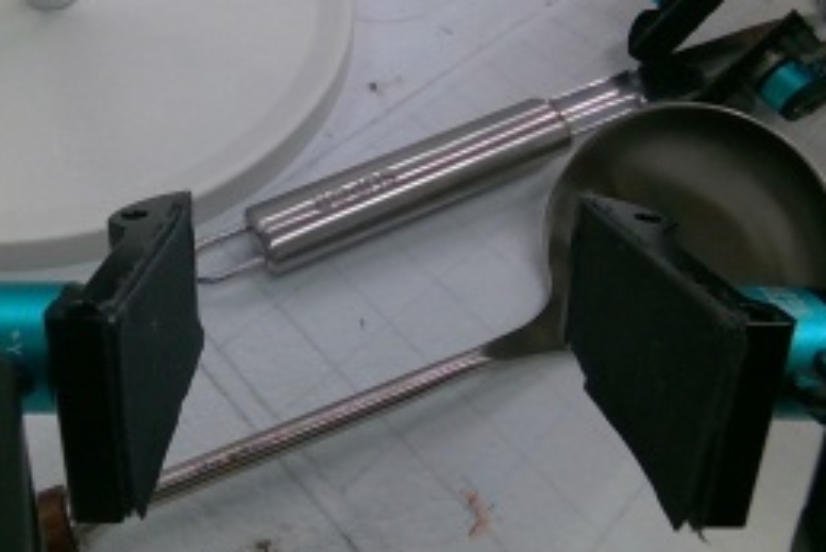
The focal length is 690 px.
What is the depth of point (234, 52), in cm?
22.8
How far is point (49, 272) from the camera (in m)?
0.19
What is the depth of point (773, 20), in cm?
26.7
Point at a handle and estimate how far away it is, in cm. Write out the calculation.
Pixel: (307, 221)
Opposite edges: (436, 138), (459, 198)
Apparent size = sqrt((459 - 436)**2 + (198 - 138)**2) = 64 px
Actual size ~ 1.9 cm
Depth = focal length * actual size / apparent size = 690 * 1.9 / 64 = 20.5 cm
